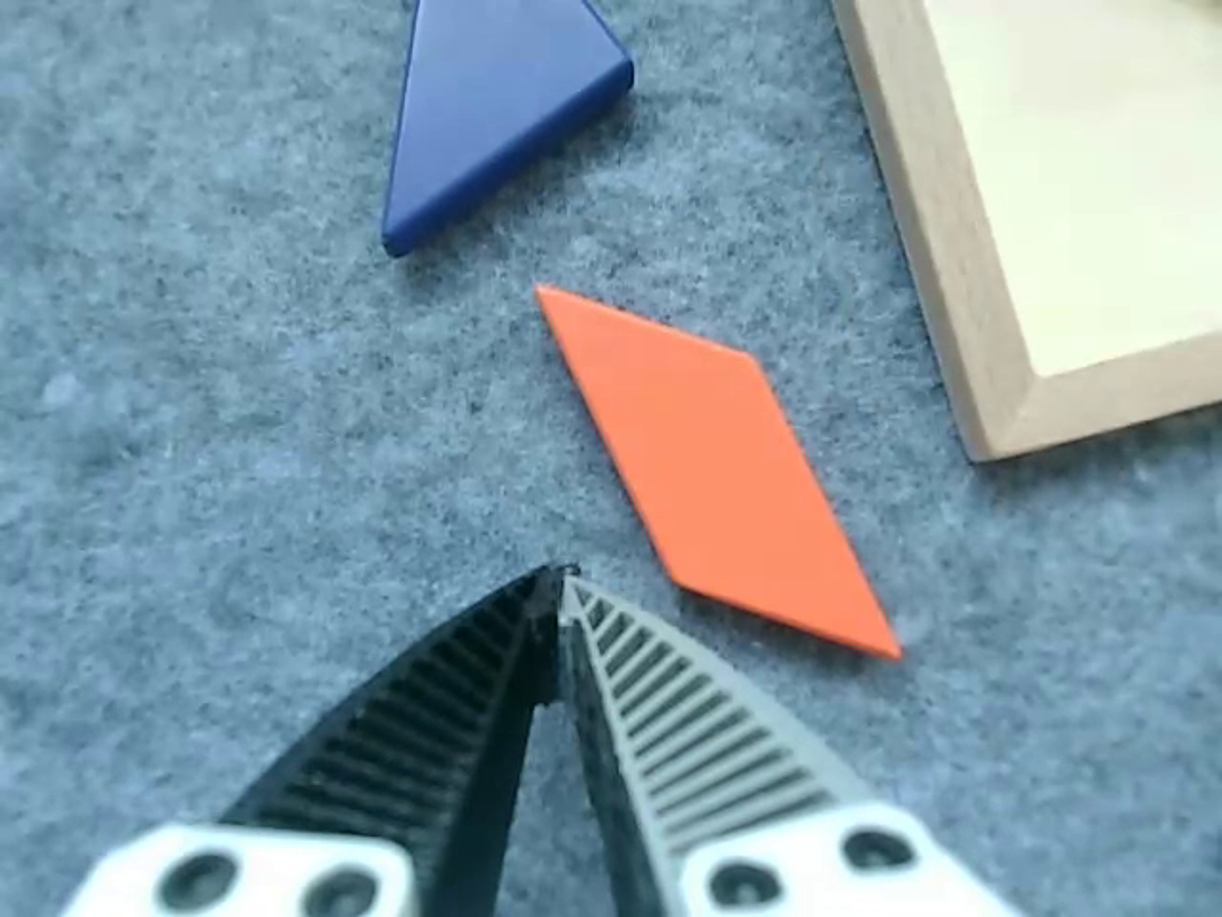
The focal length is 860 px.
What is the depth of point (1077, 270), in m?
0.12
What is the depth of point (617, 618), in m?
0.11
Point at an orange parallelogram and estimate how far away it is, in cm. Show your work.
Position in the image: (716, 469)
Edge pixels: (638, 511), (793, 433)
Size in pixels = √((793 − 638)² + (511 − 433)²) = 174 px
Actual size ≈ 2.5 cm
Depth = focal length × actual size ÷ size in pixels = 860 × 2.5 ÷ 174 = 12.4 cm
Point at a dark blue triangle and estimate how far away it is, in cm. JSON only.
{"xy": [491, 96], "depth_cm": 12.7}
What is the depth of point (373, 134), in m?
0.14
